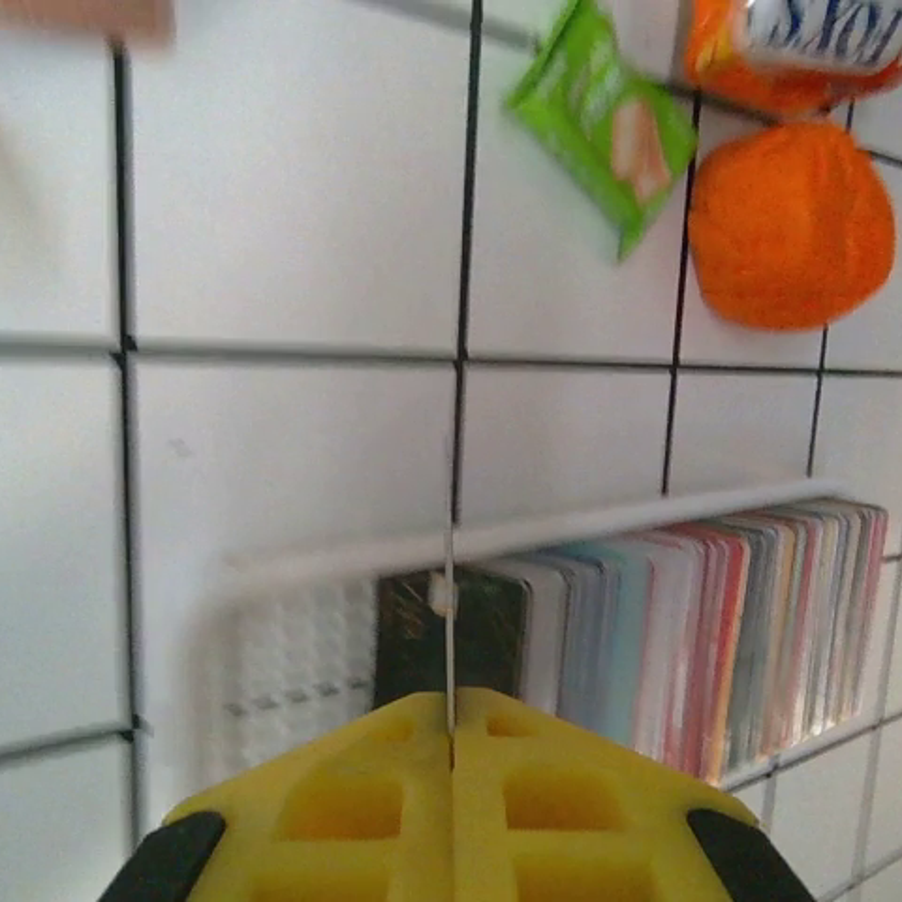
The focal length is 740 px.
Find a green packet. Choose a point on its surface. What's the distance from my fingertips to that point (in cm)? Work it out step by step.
Where the fingertips would meet: pixel (448, 732), depth: about 9.3 cm
Green packet: pixel (611, 123), depth: about 23.2 cm
Forward = object depth - fingertip depth = 23.2 - 9.3 = 13.9 cm
Right of the fingertips: about 5.4 cm
Down from the fingertips: about -14.0 cm
Distance = sqrt(forward^2 + right^2 + down^2) = sqrt(13.9^2 + 5.4^2 + (-14.0)^2) = 20.5 cm
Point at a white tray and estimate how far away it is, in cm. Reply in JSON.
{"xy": [284, 666], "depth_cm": 21.5}
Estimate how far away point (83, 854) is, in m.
0.19
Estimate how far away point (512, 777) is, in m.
0.07
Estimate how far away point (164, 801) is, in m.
0.20
